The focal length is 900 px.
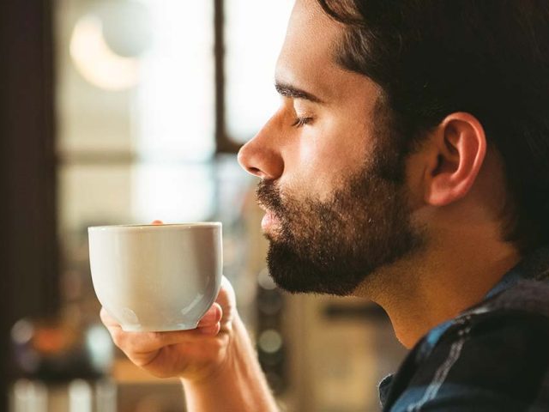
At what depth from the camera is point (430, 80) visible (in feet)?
3.36

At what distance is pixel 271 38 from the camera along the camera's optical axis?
4.09 meters

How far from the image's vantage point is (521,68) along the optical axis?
0.99 meters

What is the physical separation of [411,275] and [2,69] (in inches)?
129

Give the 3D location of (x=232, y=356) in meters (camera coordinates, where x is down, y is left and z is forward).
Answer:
(0.21, 0.06, 1.27)

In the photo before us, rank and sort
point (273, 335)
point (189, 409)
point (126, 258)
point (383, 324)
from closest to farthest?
point (126, 258)
point (189, 409)
point (273, 335)
point (383, 324)

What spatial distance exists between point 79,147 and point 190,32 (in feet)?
2.38

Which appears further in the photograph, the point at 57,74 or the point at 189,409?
the point at 57,74

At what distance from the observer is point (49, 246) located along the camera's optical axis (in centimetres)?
400

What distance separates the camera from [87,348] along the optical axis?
225 cm

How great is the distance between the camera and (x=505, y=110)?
3.29ft

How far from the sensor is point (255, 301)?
3471 millimetres

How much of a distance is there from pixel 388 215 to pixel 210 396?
40 centimetres

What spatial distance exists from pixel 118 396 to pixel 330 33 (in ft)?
9.21

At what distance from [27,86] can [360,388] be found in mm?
1977

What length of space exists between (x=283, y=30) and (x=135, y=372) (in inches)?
65.1

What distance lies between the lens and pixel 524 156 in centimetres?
101

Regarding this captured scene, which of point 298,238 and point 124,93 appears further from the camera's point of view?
point 124,93

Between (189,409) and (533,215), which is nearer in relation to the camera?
(533,215)

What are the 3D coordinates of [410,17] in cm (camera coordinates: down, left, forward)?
(-21, -15, 102)

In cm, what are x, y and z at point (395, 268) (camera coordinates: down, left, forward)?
(7, -14, 104)

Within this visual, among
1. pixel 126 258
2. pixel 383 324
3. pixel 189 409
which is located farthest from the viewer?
pixel 383 324

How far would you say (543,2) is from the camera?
99cm
